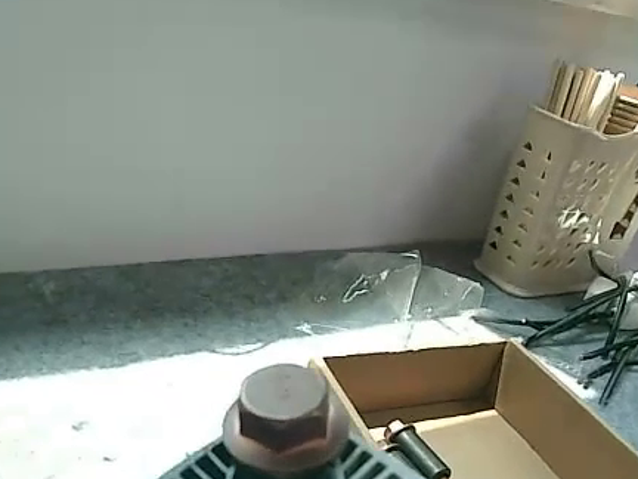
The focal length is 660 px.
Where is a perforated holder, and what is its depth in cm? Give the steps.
Location: (579, 188)
Endpoints: (539, 295), (604, 134)
Span in the image = sqrt((604 - 539)^2 + (295 - 134)^2) = 174 px
Actual span: about 15.0 cm
Distance = focal length * actual span / span in the image = 660 * 15.0 / 174 = 56.9 cm
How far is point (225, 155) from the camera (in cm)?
52.0
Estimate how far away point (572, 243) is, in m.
0.597
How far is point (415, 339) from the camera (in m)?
0.522
